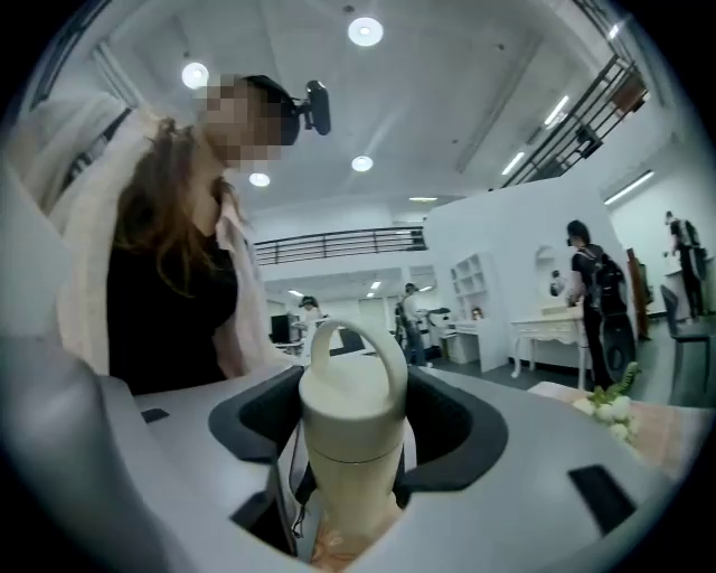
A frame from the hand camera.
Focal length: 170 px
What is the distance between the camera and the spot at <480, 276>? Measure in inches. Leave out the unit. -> 99.2
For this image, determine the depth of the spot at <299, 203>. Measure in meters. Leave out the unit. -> 5.640
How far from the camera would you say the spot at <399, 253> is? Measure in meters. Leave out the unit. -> 4.584
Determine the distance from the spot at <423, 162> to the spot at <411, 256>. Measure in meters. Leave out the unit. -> 3.424
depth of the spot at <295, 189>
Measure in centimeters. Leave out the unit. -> 510.2
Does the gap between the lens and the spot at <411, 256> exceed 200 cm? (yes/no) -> Yes
